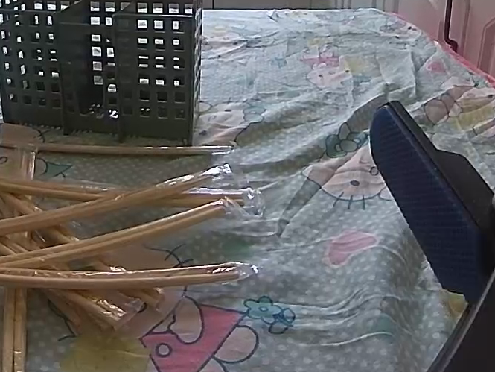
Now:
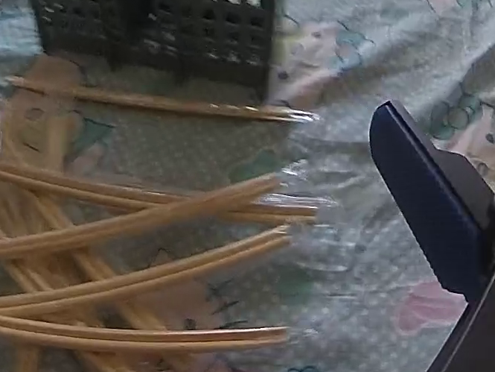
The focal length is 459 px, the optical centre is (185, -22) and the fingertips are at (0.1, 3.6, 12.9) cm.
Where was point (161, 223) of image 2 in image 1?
[118, 207]
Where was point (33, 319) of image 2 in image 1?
[23, 268]
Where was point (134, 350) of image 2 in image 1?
[112, 285]
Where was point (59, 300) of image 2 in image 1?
[44, 256]
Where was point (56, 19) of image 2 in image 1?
[20, 95]
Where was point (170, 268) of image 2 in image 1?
[132, 230]
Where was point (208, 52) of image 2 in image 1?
[143, 114]
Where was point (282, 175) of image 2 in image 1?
[212, 172]
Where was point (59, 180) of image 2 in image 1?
[33, 183]
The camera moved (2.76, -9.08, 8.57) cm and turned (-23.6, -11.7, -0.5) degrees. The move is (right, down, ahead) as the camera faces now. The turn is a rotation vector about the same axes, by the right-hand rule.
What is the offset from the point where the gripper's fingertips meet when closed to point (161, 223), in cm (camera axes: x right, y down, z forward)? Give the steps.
Match in image 1: (118, 207)
Lens distortion: significant, but it mostly cancels in the depth
Without the rotation = (118, 207) rotated by (23.6, 11.7, 0.5) degrees = (215, 0)
Shift in y = 0 - 223 = -223 px
Pixels from centre = 0 - (-22) = 22 px
Depth = (focal length * move down - pixels from centre * move ahead) / shift = (459 * (-9.08) - 22 * 8.57) / (-223) = (-4167.72 - 188.54) / (-223) = -4356.26 / (-223) = 19.5 cm
Right of the camera ≈ -1.2 cm
Down from the camera ≈ 11.6 cm
From the fingertips = (right, down, depth) - fingertips = (-1.2, 11.6, 19.5) - (0.1, 3.6, 12.9) = (-1.3, 8.0, 6.6) cm
Between the fingers? no
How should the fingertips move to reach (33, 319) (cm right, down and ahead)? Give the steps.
Match in image 1: (23, 268)
Lens distortion: too large to triangulate
Depth ≈ 15.1 cm
Right of the camera ≈ -6.7 cm
Down from the camera ≈ 14.9 cm
From the fingertips = (right, down, depth) - fingertips = (-6.7, 14.9, 15.1) - (0.1, 3.6, 12.9) = (-6.8, 11.3, 2.2) cm
Between the fingers? no
